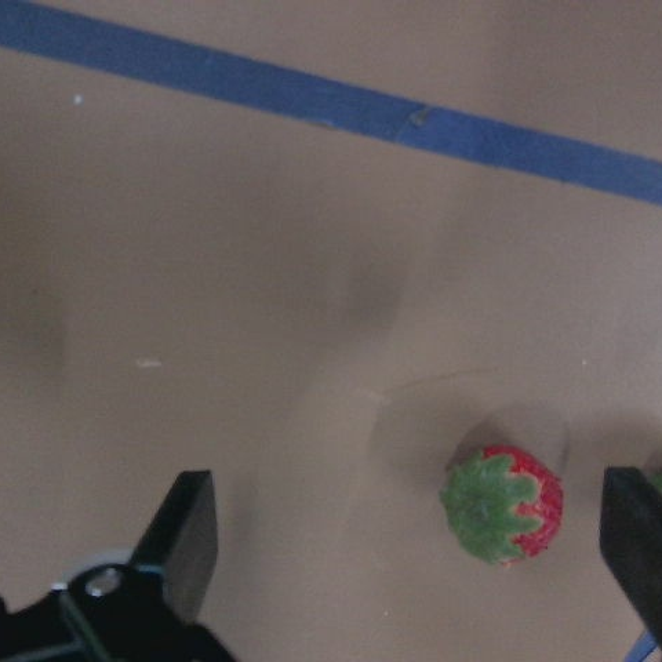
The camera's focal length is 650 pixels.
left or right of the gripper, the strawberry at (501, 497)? Right
